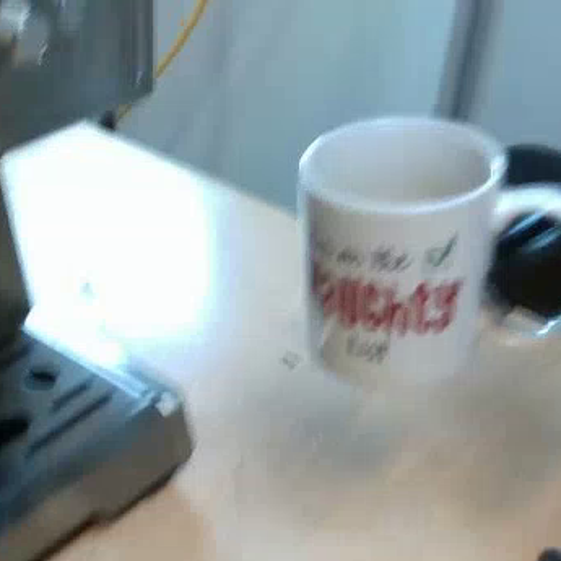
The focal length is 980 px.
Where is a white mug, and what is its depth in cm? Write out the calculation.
Position in the image: (408, 275)
Edge pixels: (435, 119), (452, 374)
Apparent size = sqrt((452 - 435)^2 + (374 - 119)^2) = 256 px
Physical size ≈ 11.2 cm
Distance = focal length * physical size / apparent size = 980 * 11.2 / 256 = 42.9 cm
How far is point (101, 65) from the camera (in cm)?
39.7
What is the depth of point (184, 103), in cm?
160.5
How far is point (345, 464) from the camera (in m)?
0.582
